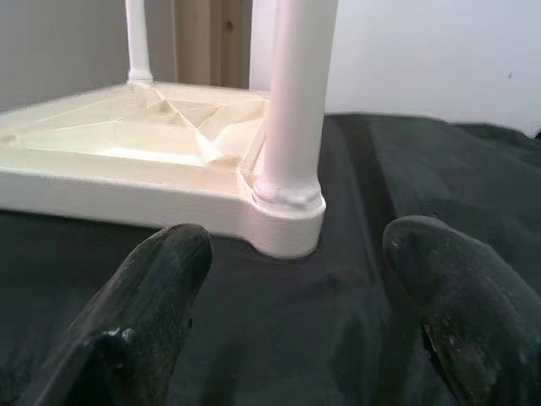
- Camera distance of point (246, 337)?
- Approximately 6.4 in.
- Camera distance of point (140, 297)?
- Approximately 2.5 in.
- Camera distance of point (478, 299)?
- Approximately 2.5 in.
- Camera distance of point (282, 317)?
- Approximately 6.9 in.
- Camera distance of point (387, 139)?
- Approximately 18.0 in.
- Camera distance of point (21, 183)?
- Approximately 9.4 in.
